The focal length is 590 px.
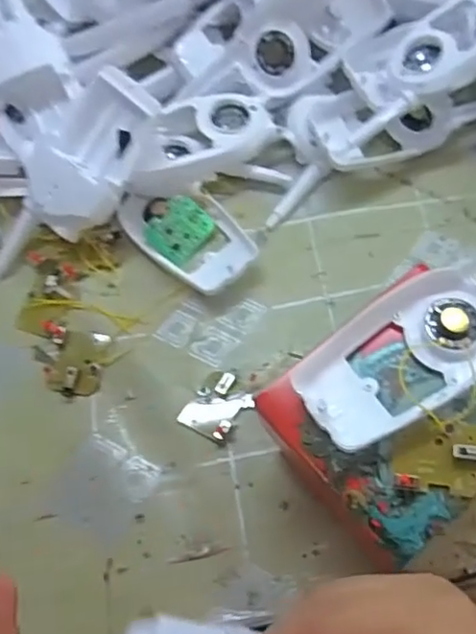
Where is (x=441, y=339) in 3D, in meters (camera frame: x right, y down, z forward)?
(0.100, 0.011, 0.274)

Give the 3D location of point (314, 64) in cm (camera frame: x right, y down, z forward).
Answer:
(6.0, -17.9, 44.8)

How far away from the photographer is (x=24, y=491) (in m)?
0.396

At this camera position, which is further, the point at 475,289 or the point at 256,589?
the point at 256,589

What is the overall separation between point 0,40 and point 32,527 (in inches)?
13.15

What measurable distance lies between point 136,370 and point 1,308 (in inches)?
4.28

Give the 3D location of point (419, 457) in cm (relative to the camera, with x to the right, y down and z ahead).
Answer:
(8.5, 6.6, 25.7)

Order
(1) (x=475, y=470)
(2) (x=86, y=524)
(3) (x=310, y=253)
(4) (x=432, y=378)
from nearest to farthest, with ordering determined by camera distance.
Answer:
(1) (x=475, y=470)
(4) (x=432, y=378)
(2) (x=86, y=524)
(3) (x=310, y=253)

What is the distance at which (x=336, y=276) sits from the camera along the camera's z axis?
16.45 inches

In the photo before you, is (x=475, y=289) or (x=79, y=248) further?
(x=79, y=248)

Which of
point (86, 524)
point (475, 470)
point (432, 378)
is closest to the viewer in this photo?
point (475, 470)

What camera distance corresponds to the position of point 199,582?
0.343m

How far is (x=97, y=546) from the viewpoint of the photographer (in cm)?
36.5

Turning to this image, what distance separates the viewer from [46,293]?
44.8cm

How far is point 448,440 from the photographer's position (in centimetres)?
25.7

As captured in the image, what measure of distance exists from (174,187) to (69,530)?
0.241 meters

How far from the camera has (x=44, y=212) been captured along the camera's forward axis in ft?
1.446

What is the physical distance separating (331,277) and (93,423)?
7.33 inches

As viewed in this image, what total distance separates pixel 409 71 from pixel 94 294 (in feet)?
0.869

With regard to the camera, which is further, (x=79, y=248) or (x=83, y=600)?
(x=79, y=248)

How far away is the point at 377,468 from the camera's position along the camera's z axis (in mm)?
261

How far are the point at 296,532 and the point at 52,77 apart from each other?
348mm

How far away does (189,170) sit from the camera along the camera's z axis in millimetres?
449
